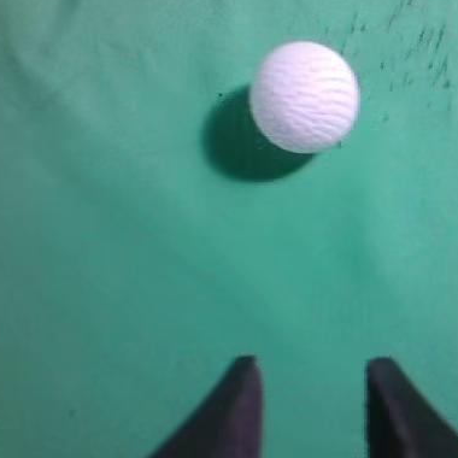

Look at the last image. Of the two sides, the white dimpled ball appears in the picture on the right.
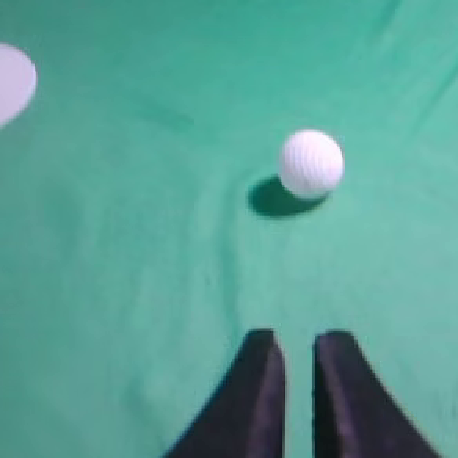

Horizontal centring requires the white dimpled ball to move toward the left.
